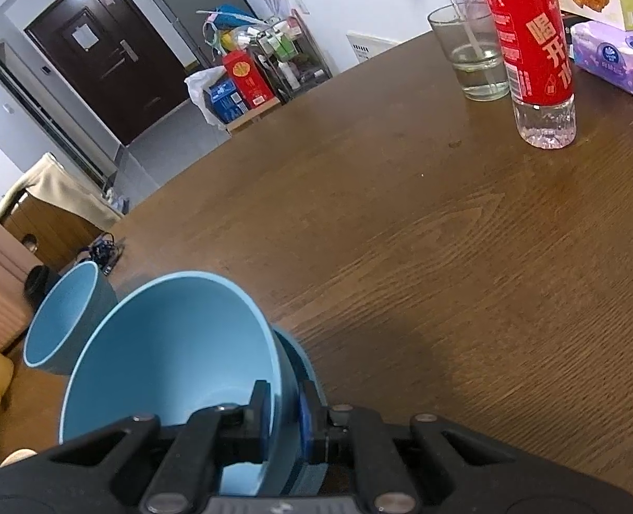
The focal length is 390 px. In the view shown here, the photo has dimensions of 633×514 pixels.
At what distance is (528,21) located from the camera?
0.231m

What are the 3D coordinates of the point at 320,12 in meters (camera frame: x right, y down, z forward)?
(0.043, -1.085, 1.466)

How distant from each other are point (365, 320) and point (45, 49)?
5.181 metres

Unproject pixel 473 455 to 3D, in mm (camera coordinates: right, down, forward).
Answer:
(36, 43, 73)

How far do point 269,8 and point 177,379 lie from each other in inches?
99.49

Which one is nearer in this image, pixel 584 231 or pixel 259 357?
pixel 259 357

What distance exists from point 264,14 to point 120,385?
2.780 m

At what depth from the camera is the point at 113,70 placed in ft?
12.721

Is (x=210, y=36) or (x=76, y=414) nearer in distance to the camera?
(x=76, y=414)

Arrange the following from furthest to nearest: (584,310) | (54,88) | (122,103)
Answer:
(122,103), (54,88), (584,310)

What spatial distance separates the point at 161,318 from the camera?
195 millimetres

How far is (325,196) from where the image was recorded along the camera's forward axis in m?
0.415

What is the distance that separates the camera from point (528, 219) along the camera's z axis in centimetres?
28.2

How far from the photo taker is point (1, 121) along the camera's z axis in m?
2.151

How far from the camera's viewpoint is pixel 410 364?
9.81 inches

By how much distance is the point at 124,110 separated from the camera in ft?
13.829

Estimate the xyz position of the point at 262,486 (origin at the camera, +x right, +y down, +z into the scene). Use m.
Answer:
(-0.016, 0.071, 0.106)

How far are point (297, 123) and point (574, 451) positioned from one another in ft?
1.774

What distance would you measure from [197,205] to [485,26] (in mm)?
449

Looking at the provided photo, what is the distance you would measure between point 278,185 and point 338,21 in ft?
4.201

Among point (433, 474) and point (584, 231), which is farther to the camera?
point (584, 231)

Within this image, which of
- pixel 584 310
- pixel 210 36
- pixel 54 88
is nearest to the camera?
pixel 584 310

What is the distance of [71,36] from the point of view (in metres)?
3.409
